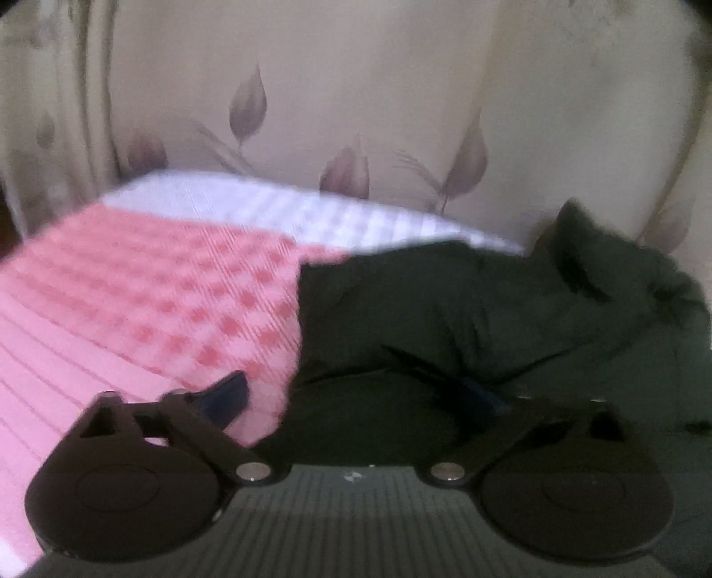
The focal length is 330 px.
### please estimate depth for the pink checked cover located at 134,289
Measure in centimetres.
19.3

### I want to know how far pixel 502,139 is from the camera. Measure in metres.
0.243

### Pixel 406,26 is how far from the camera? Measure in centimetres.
22.2

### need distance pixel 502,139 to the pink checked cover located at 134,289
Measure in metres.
0.314

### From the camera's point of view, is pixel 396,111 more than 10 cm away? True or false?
true

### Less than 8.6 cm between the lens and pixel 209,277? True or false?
false

